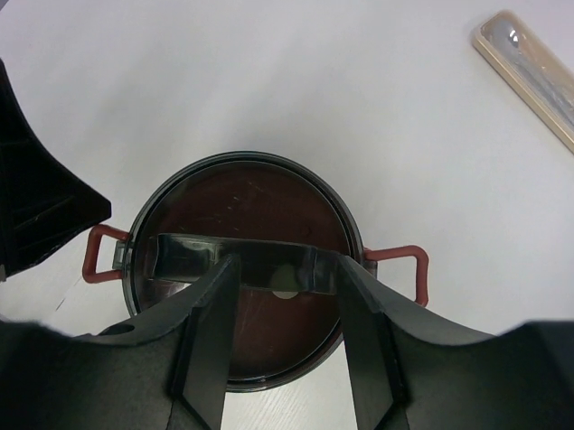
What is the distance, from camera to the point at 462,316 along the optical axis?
0.373 meters

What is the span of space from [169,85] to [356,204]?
0.263m

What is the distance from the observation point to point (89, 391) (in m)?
0.046

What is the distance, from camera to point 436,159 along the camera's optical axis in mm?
401

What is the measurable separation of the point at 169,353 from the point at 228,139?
36.6cm

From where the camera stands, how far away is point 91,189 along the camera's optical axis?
21.8 centimetres

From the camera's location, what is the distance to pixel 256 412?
0.363m

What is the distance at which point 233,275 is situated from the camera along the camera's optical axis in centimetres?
13.4

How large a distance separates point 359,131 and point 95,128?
31.0 centimetres

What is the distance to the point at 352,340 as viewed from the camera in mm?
114

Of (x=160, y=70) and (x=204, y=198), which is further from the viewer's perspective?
(x=160, y=70)

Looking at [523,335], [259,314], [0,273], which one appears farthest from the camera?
[259,314]

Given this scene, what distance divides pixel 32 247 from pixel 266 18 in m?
0.377

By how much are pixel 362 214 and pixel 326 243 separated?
0.603ft

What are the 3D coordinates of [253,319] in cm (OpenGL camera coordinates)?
(-1.9, -6.1, -20.5)

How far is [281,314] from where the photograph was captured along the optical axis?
0.674ft

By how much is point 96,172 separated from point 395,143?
0.346 m

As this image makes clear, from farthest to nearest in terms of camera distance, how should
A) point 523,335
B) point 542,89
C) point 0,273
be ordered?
point 542,89
point 0,273
point 523,335

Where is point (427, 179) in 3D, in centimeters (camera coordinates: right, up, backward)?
(15.8, 4.0, -39.8)

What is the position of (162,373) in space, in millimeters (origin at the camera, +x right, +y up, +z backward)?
(-22, -28, -62)

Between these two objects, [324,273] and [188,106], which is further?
[188,106]

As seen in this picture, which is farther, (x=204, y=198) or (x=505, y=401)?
(x=204, y=198)

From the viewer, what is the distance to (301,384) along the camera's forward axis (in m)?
0.367
